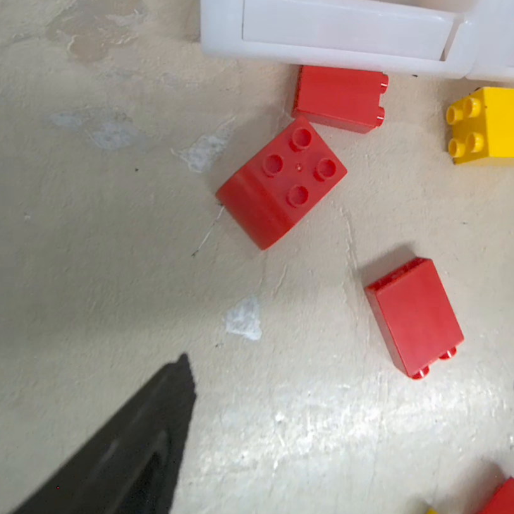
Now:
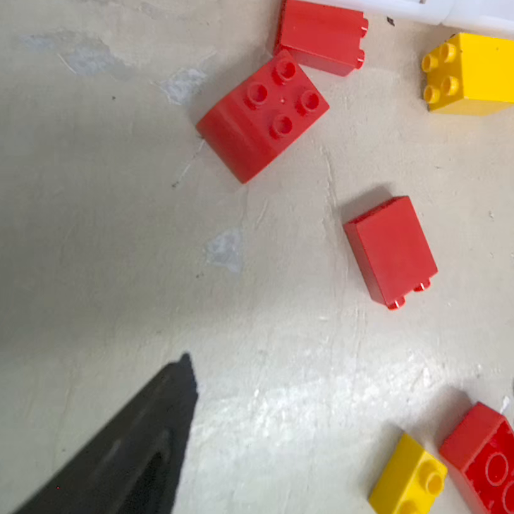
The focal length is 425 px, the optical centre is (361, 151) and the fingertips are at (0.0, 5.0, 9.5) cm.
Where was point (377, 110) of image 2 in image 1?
[400, 166]
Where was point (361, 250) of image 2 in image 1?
[382, 316]
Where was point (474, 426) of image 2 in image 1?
[506, 505]
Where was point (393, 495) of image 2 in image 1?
out of view
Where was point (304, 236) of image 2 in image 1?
[324, 301]
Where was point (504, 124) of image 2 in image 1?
out of view
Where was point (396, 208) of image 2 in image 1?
[418, 273]
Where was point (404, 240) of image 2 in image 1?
[427, 306]
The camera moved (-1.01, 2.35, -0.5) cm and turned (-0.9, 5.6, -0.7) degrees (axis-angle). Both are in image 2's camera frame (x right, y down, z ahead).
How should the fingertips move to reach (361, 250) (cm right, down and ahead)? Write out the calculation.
Same point in image 1: (382, 316)
Lens distortion: small
Corrected for the turn = (382, 316) rotated by (0.9, -5.6, 0.7) degrees = (338, 308)
Parallax in y = 308 − 250 = 58 px
Pixels from centre = 308 − 151 = 157 px
Depth = (focal length × move down − pixels from centre × move ahead) ÷ parallax = (425 × 2.35 − 157 × (-0.5)) ÷ 58 = (998.75 − (-78.5)) ÷ 58 = 1077.25 ÷ 58 = 18.6 cm
Right of the camera ≈ 0.0 cm
Down from the camera ≈ 4.1 cm
From the fingertips = (right, down, depth) − fingertips = (0.0, 4.1, 18.6) − (0.0, 5.0, 9.5) = (0.0, -0.9, 9.1) cm
Would closing now pinch that exact spot? no
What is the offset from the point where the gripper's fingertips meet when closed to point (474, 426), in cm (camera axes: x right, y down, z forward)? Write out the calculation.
Same point in image 1: (506, 505)
Lens distortion: small
Corrected for the turn = (506, 505) rotated by (0.9, -5.6, 0.7) degrees = (455, 486)
Parallax in y = 486 − 426 = 60 px
Pixels from centre = 486 − 151 = 335 px
Depth = (focal length × move down − pixels from centre × move ahead) ÷ parallax = (425 × 2.35 − 335 × (-0.5)) ÷ 60 = (998.75 − (-167.5)) ÷ 60 = 1166.25 ÷ 60 = 19.4 cm
Right of the camera ≈ 5.2 cm
Down from the camera ≈ 11.8 cm
From the fingertips = (right, down, depth) − fingertips = (5.2, 11.8, 19.4) − (0.0, 5.0, 9.5) = (5.2, 6.8, 9.9) cm
Would closing now pinch that exact spot? no
